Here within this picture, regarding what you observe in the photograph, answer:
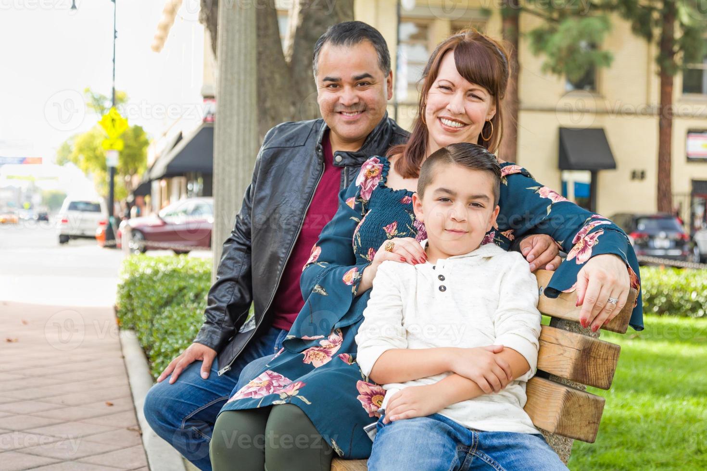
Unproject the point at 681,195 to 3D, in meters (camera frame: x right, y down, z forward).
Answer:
(11.00, -1.35, 24.53)

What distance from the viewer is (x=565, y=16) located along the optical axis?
2034 cm

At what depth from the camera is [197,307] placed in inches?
225

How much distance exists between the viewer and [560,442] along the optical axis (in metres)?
2.23

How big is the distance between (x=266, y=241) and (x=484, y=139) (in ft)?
3.21

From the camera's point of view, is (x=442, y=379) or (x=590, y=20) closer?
(x=442, y=379)

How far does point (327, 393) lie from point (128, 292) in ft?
20.9

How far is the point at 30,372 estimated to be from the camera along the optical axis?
5840mm

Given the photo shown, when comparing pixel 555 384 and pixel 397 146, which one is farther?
pixel 397 146

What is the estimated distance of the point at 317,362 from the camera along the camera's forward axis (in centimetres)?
239

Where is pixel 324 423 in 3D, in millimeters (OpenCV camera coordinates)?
(-83, 536, 2080)

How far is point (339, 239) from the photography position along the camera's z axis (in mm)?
2627

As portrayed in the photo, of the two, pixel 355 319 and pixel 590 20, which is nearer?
pixel 355 319

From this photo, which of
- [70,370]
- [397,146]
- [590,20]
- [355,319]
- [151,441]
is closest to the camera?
[355,319]

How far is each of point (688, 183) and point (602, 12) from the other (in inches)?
281

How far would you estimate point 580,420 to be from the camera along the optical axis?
206cm

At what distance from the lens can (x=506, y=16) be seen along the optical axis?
21000 mm

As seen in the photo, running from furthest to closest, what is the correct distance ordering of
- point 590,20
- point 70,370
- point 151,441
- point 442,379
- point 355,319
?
1. point 590,20
2. point 70,370
3. point 151,441
4. point 355,319
5. point 442,379

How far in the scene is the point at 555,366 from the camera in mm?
2104

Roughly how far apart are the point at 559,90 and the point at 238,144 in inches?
818

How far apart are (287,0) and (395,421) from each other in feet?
59.0

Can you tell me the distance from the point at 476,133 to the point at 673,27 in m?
21.4

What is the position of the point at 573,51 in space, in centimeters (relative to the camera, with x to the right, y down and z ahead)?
(574, -480, 1908)
